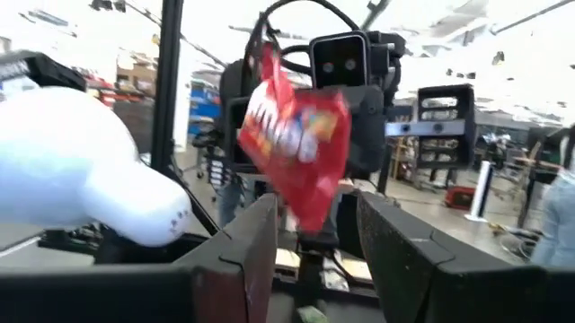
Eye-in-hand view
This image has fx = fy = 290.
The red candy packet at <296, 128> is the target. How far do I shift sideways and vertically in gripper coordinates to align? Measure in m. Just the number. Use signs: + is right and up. (-0.007, 0.025)
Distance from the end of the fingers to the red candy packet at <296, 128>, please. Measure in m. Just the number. 0.033
